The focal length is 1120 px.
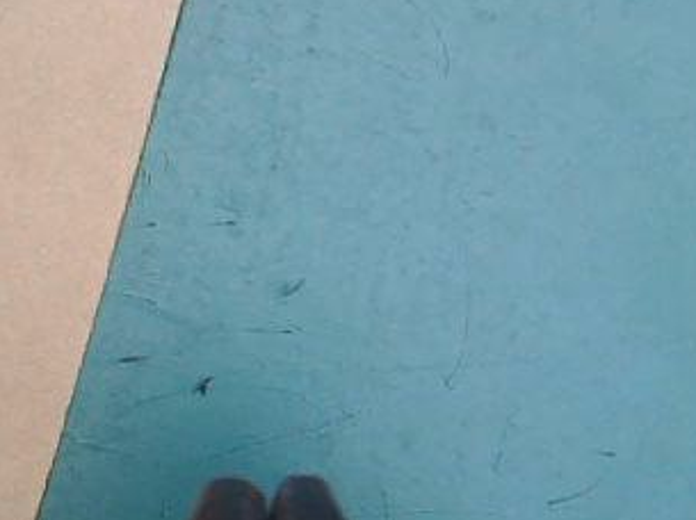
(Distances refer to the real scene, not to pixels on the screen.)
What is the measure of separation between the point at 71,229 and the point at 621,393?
0.14m

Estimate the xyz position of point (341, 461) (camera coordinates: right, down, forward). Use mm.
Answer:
(-2, 50, 280)

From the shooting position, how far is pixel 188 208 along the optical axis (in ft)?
0.93

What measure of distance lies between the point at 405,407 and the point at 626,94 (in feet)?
0.33

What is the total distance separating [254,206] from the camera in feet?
0.94

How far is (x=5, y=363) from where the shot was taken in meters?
0.27

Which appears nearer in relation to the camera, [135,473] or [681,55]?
[135,473]

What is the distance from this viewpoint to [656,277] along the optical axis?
298 mm

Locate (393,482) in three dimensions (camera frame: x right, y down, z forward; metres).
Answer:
(0.011, 0.055, 0.281)

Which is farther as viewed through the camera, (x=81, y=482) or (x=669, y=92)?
(x=669, y=92)

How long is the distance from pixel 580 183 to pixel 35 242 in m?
0.14

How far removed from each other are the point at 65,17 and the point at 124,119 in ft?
0.10

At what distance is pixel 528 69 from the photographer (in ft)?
0.99

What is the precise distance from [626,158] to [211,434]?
12.9cm

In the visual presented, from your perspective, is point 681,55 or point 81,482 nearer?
point 81,482

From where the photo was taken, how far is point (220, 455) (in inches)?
10.88

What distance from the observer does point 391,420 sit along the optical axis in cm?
28.4

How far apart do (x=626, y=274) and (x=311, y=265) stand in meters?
0.08

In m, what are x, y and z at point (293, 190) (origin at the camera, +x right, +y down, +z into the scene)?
(-0.014, -0.018, 0.289)

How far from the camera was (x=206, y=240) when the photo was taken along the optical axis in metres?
0.28

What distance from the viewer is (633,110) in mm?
304
